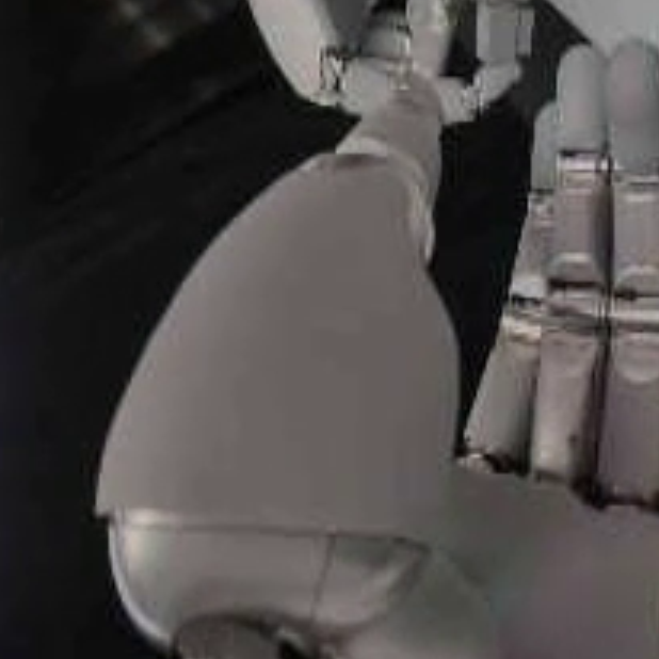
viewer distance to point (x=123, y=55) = 1.352 m.
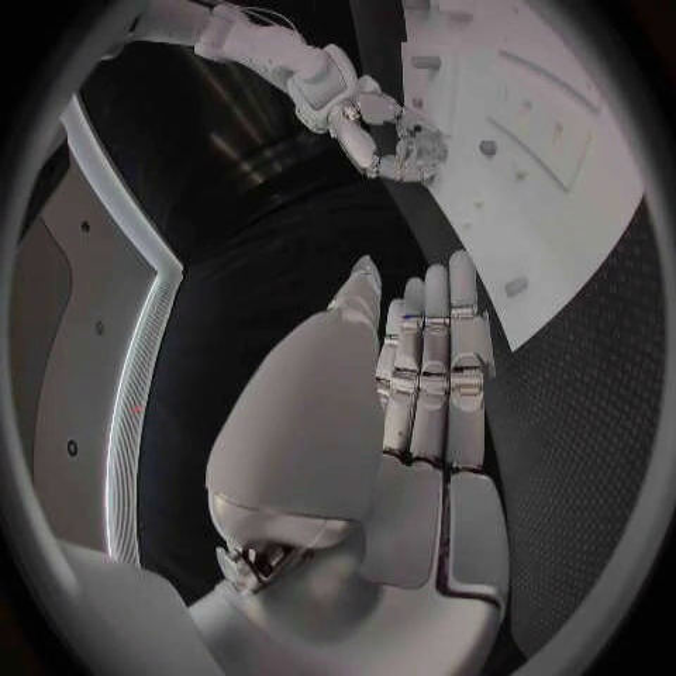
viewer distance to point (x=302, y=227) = 1.308 m.
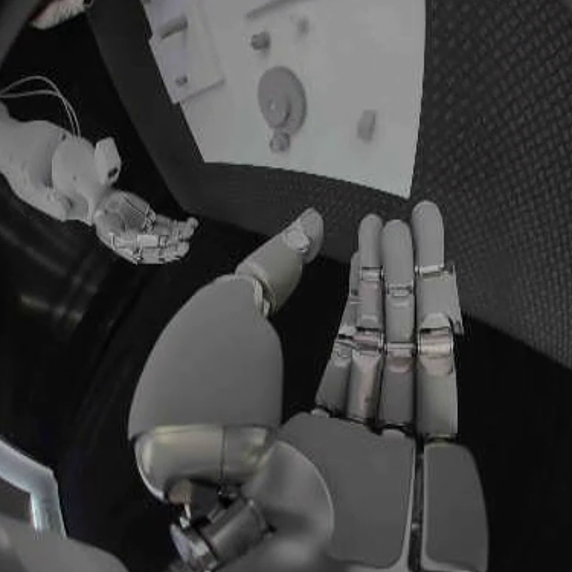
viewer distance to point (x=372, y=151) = 0.186 m.
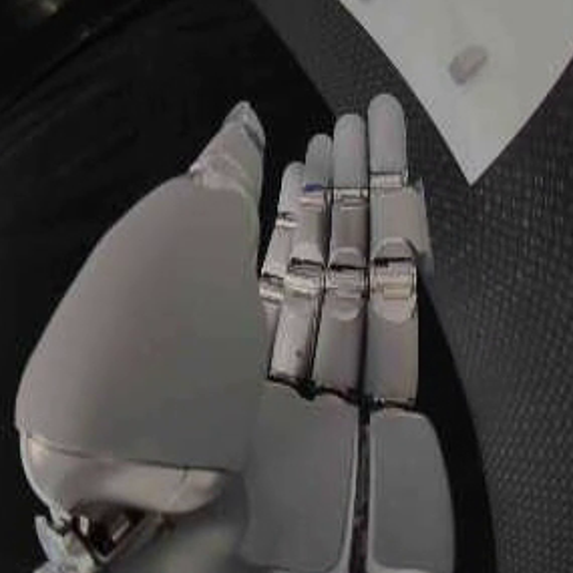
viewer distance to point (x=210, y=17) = 0.990 m.
